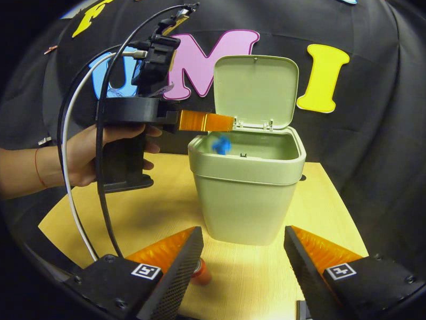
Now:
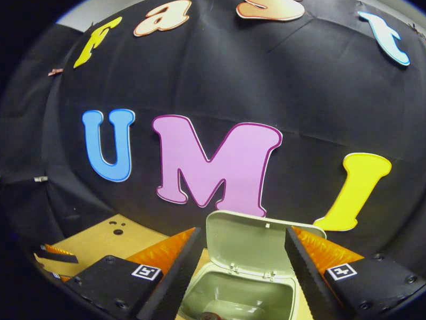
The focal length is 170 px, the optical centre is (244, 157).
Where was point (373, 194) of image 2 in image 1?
[340, 78]
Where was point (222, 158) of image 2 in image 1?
[216, 53]
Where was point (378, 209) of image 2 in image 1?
[351, 95]
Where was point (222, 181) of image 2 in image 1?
hidden
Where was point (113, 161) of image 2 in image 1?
[121, 85]
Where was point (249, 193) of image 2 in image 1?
hidden
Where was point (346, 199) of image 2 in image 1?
[318, 81]
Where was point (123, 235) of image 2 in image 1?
hidden
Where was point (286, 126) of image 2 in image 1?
[261, 30]
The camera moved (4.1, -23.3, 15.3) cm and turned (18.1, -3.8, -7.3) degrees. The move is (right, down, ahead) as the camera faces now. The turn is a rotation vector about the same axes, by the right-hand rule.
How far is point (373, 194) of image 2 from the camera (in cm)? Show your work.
In image 1: (340, 78)
Lens distortion: too large to triangulate
Estimated depth ≈ 37.9 cm
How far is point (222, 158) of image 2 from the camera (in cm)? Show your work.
In image 1: (216, 53)
Lens distortion: too large to triangulate
Estimated depth ≈ 42.8 cm
